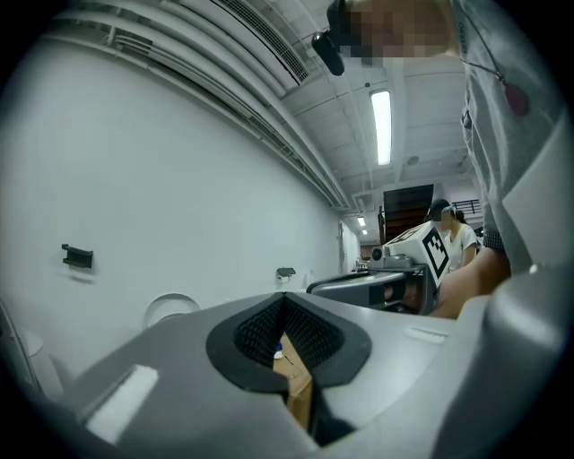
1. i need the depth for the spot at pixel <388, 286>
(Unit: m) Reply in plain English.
0.12 meters or so.
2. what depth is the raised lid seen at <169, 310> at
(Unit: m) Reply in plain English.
Depth: 0.48 meters.
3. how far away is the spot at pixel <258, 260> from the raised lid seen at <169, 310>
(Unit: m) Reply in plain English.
Close to 0.88 meters.
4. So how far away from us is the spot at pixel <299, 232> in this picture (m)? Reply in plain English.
It's roughly 1.94 meters from the lens.
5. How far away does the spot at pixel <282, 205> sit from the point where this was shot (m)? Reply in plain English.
Around 1.72 meters.
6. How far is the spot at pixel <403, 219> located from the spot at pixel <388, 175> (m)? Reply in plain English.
Looks like 1.32 meters.
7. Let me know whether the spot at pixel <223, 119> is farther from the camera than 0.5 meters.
yes
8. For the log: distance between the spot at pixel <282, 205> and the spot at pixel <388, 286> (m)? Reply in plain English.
approx 1.64 meters
